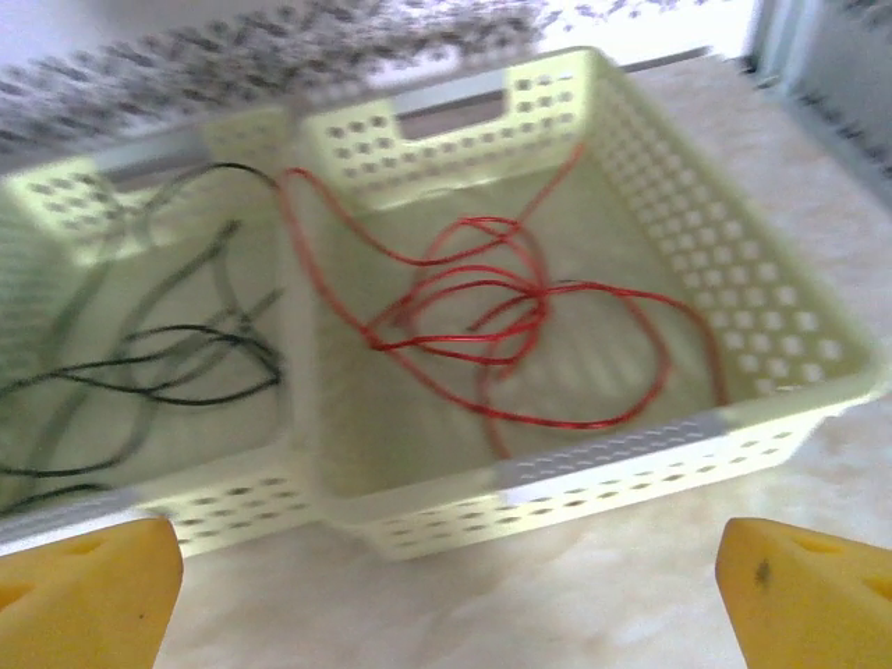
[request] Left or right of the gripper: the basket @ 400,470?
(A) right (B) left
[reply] B
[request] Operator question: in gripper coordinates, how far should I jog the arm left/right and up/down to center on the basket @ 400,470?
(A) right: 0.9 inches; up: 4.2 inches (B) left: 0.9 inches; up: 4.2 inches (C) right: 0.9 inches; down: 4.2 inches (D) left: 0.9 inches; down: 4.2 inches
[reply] D
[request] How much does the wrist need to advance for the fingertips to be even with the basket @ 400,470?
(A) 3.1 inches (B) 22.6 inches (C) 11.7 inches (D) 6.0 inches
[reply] D
